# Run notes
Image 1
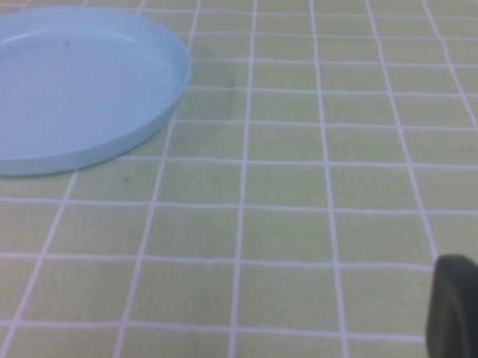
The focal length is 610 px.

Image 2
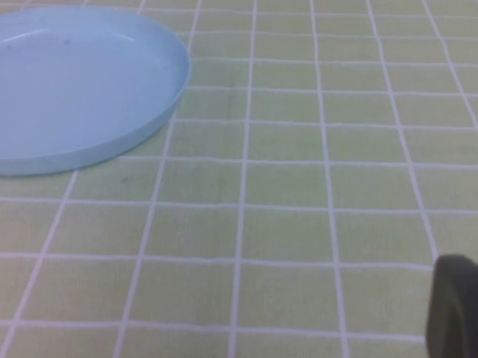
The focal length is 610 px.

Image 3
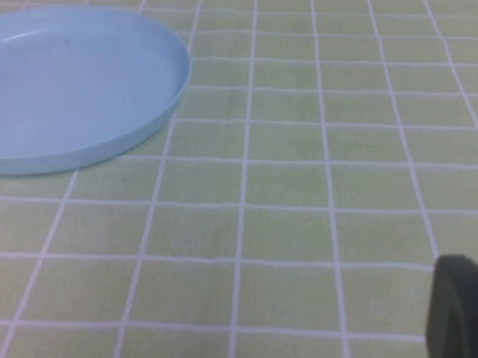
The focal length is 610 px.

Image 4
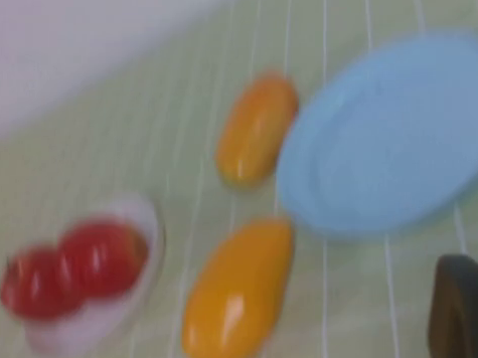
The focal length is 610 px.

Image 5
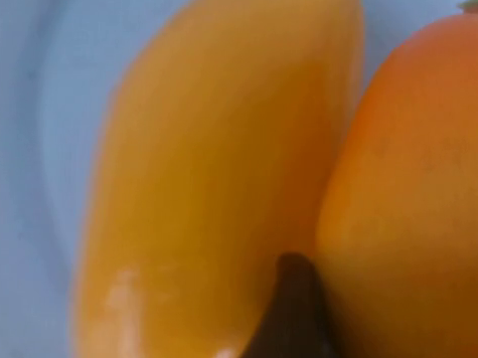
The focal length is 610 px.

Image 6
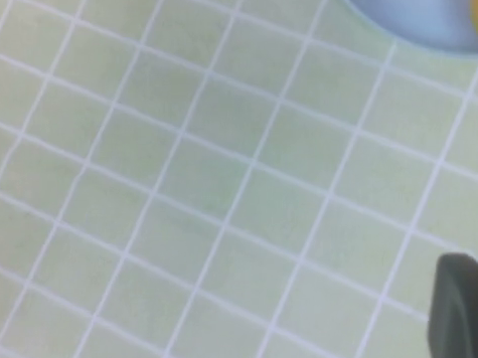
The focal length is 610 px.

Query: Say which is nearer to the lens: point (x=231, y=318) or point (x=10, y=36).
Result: Point (x=231, y=318)
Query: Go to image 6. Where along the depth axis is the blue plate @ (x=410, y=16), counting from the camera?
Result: 35.7 centimetres
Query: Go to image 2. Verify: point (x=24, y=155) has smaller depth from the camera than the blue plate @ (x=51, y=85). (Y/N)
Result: Y
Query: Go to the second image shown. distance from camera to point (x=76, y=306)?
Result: 29.0 centimetres
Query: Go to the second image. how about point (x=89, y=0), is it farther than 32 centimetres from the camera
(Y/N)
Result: Y
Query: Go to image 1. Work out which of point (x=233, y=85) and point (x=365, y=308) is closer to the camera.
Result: Point (x=365, y=308)
